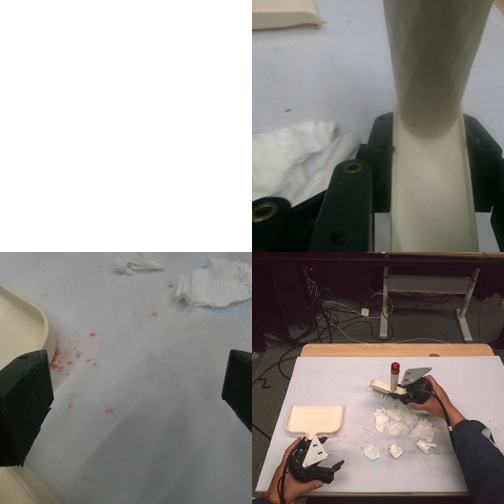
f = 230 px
- Is the camera more than 10 centimetres away from the spot at pixel (403, 237)? True or false?
- False.
- Distance of the spot at pixel (355, 22) from the lens? No need to be exact. Write numbers in words.
- Twenty-three centimetres.
- Which one's nearer, the spot at pixel (381, 162) or the spot at pixel (306, 151)?
- The spot at pixel (381, 162).
- depth check: the spot at pixel (487, 113) vs the spot at pixel (416, 199), which is farther
- The spot at pixel (487, 113).
- Please tell me the depth of the spot at pixel (391, 156) as seen from the camera. No need to be exact. Write numbers in words.
- Eight centimetres.
- What is the distance between the spot at pixel (306, 151) and the spot at pixel (403, 237), measured point to point? No need to be exact. Write numbers in words.
- Ten centimetres.
